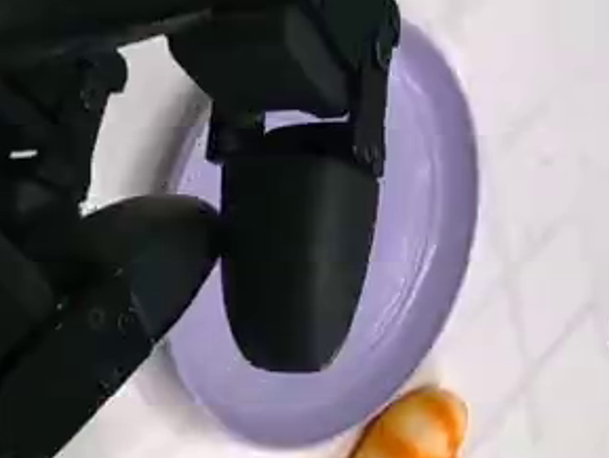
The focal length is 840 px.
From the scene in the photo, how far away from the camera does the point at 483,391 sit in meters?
0.531

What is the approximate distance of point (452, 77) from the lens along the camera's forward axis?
0.400m

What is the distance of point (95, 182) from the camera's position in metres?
0.304

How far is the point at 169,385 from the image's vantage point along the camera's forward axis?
1.149 feet

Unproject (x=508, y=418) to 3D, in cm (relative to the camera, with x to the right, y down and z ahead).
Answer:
(13.5, 12.6, 56.0)

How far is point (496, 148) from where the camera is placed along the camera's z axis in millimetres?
485

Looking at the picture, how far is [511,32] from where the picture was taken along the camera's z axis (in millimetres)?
471

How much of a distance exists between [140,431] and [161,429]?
0.036 ft

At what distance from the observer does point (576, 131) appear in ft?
1.792

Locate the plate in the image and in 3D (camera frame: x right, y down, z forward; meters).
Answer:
(437, 174), at (0.069, -0.029, 0.438)

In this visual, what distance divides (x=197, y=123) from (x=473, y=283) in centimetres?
23.3

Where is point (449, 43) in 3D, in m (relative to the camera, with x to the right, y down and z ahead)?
(0.076, -0.098, 0.434)

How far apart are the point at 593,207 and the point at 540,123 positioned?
0.336 feet

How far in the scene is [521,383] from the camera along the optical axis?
0.562 metres
